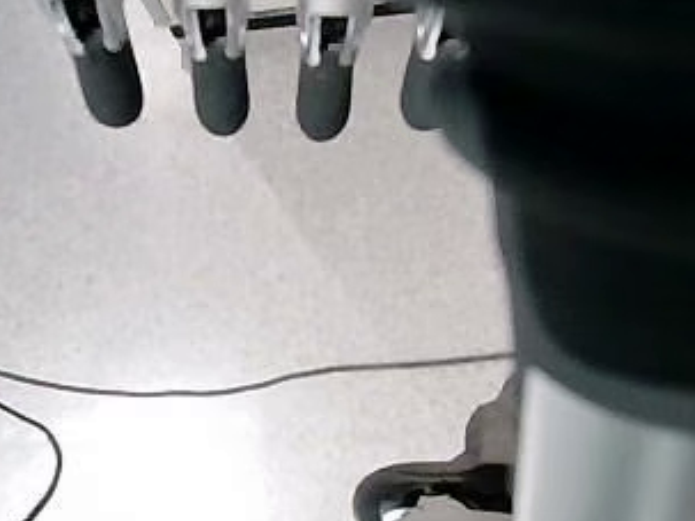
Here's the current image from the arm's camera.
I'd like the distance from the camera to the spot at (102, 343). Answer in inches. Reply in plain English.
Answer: From the lens, the spot at (102, 343) is about 23.6 inches away.
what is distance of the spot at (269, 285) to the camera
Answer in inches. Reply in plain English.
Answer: From the lens, the spot at (269, 285) is about 24.0 inches away.
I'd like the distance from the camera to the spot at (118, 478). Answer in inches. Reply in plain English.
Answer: The distance between the camera and the spot at (118, 478) comes out to 22.1 inches.
